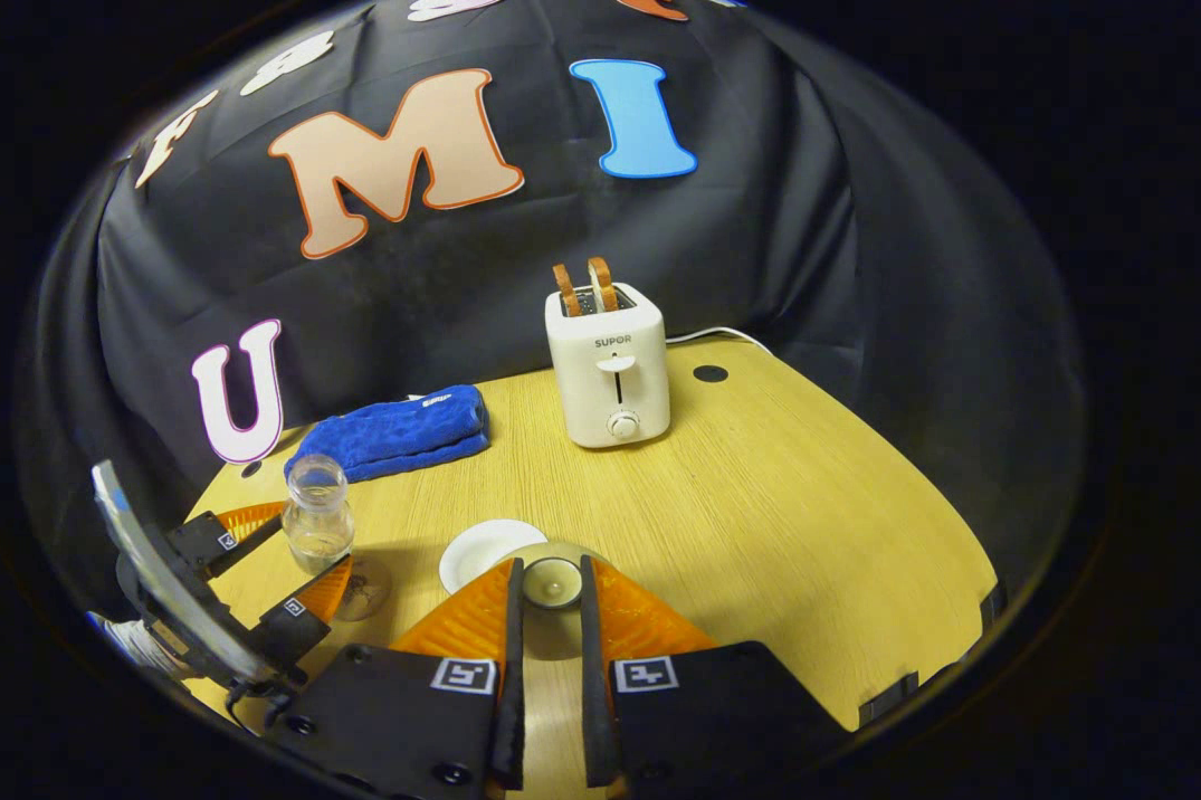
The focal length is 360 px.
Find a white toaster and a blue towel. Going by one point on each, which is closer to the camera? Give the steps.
White toaster: at (608, 342), depth ≈ 34.7 cm
Blue towel: at (399, 437), depth ≈ 47.9 cm
Compare the depths: 34.7 < 47.9
Closer: white toaster
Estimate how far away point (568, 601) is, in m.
0.121
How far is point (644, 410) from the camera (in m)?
0.389
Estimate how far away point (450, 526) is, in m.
0.355
